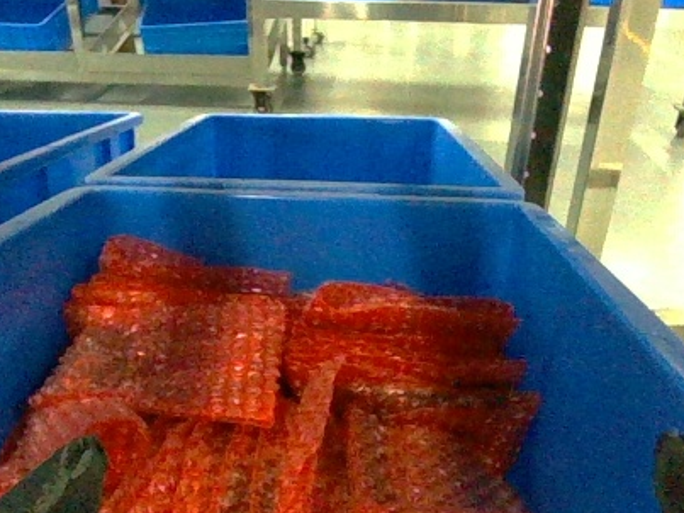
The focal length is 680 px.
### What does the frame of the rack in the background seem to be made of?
It seems to be made of metal.

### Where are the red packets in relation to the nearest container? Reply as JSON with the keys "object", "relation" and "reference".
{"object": "red packets", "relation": "in", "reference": "nearest blue bin"}

### Order the red bubble-wrap bags seen at (269, 464) and pixel (97, 474) by distance to the camera: which is closest? Tell me briefly.
Pixel (97, 474) is nearer the lens.

### Give the depth of pixel (465, 343) relative to the camera. Use cm. Tell me briefly.
Around 43.2 cm.

### What depth would a depth sensor at the camera report for pixel (409, 357)? Use cm. Tell me briefly.
About 41.3 cm.

### please estimate depth for pixel (106, 326)
Use cm. Tell me briefly.
Somewhere near 43.0 cm.

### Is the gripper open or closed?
The gripper is open, with its fingertips far apart at the left and right edges of the photo.

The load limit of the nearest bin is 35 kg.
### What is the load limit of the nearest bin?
35 kg

